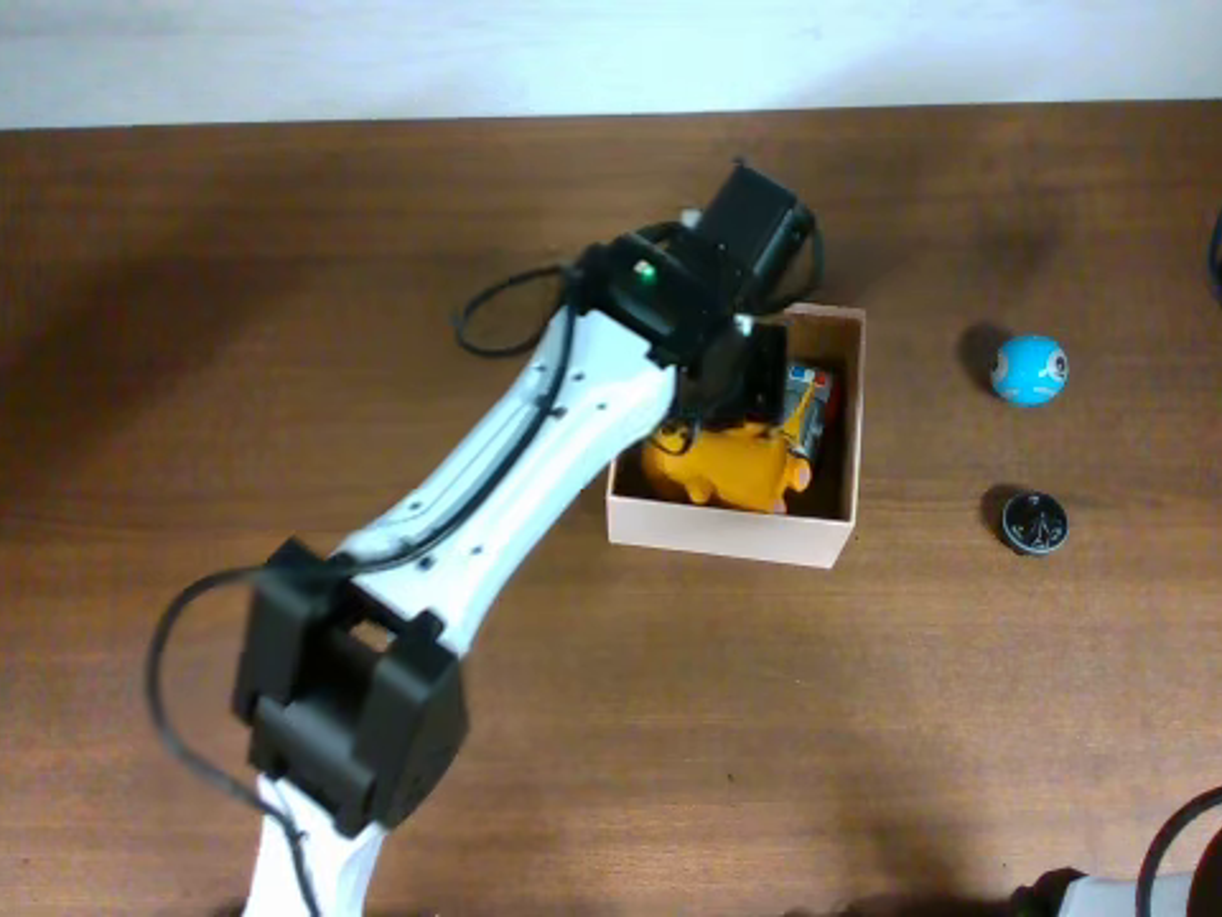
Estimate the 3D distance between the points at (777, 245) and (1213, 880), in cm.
37.3
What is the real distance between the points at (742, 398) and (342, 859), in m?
0.362
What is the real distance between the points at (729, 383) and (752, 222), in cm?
11.0
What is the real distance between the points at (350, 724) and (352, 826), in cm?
5.2
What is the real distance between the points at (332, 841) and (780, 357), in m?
0.391
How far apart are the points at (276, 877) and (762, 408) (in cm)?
38.9
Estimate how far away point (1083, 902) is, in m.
0.663
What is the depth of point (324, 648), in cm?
52.4
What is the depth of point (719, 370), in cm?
61.0
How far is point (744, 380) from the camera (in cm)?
73.1
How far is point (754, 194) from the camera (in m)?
0.628
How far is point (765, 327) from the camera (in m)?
0.744
